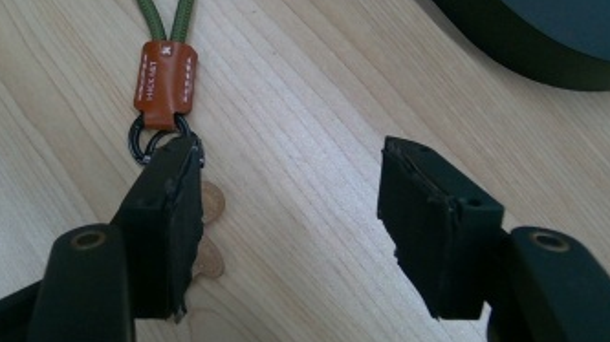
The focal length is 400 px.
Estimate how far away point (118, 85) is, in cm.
18.6
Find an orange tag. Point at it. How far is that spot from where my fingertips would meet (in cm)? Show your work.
Where the fingertips would meet: pixel (289, 167), depth ≈ 11.2 cm
Orange tag: pixel (167, 66), depth ≈ 17.6 cm
Forward = object depth − fingertip depth = 17.6 − 11.2 = 6.4 cm
Right of the fingertips ≈ -4.9 cm
Down from the fingertips ≈ -4.1 cm
Straight-line distance = √(forward² + right² + down²) = √(6.4² + (-4.9)² + (-4.1)²) = 9.0 cm
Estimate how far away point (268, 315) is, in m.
0.164
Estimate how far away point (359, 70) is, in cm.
18.9
